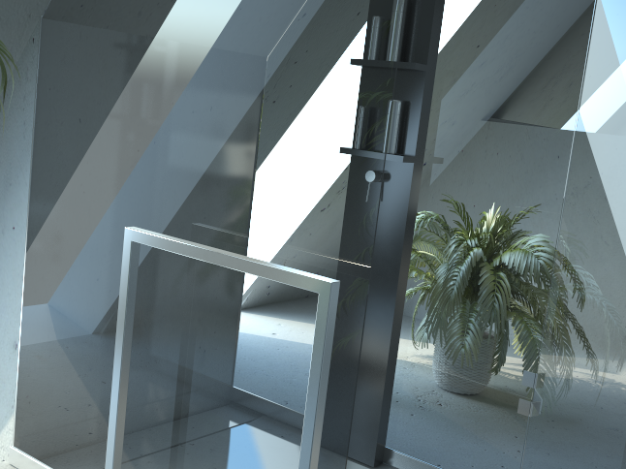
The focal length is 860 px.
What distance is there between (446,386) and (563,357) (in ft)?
1.82

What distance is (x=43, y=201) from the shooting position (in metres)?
2.49

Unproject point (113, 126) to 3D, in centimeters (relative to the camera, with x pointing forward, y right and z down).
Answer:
(228, -53, -29)

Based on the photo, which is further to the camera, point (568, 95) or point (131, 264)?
point (568, 95)

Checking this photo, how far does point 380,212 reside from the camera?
9.52ft

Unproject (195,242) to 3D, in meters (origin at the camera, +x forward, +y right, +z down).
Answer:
(2.11, -0.29, 0.02)

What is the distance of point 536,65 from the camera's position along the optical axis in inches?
103

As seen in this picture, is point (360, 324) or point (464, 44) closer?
point (360, 324)

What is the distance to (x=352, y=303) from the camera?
1.84m

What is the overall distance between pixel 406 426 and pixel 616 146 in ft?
4.16

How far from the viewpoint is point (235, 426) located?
6.76 ft

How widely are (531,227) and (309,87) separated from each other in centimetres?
107

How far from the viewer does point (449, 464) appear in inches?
113

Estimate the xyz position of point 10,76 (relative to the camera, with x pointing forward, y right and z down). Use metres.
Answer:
(2.56, -0.91, -0.48)

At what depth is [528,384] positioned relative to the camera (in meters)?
2.67

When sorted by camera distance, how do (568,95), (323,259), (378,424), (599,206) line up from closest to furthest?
(323,259) < (599,206) < (568,95) < (378,424)

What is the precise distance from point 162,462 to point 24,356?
25.2 inches

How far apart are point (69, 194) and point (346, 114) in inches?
38.2

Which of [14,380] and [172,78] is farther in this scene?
[14,380]

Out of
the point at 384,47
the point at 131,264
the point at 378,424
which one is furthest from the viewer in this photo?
the point at 378,424

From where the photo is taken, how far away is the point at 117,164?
7.47 feet

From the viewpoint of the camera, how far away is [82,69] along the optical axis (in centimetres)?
235

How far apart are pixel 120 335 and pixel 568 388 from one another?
1.18m
